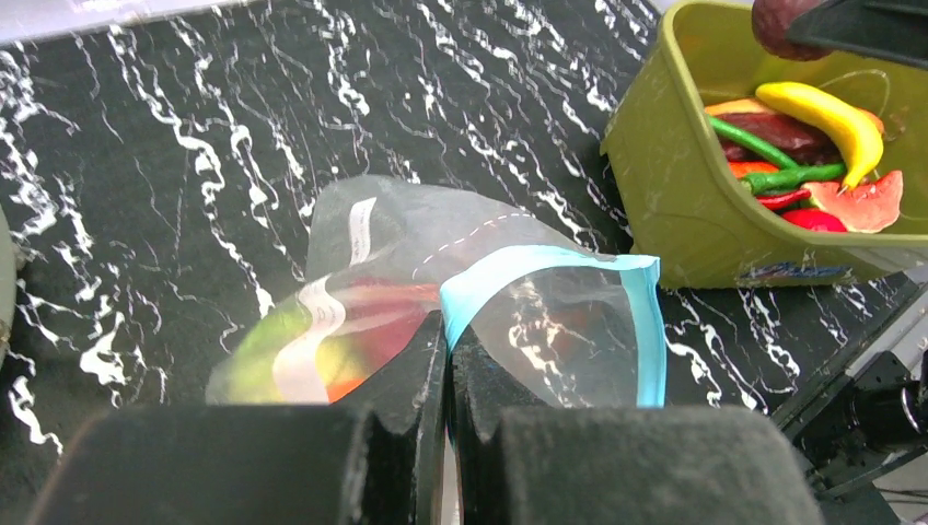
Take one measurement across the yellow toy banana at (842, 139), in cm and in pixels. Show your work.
Real size ≈ 13.7 cm
Edges: (790, 82), (871, 171)
Apparent size = √((871 - 790)² + (171 - 82)²) = 120 px
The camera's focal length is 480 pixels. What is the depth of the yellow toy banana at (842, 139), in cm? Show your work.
Depth = focal length × real size / apparent size = 480 × 13.7 / 120 = 54.8 cm
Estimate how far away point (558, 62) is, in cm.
63.4
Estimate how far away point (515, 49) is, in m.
0.626
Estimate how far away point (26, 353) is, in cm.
35.3
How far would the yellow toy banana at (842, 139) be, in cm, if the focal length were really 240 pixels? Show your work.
Depth = focal length × real size / apparent size = 240 × 13.7 / 120 = 27.4 cm
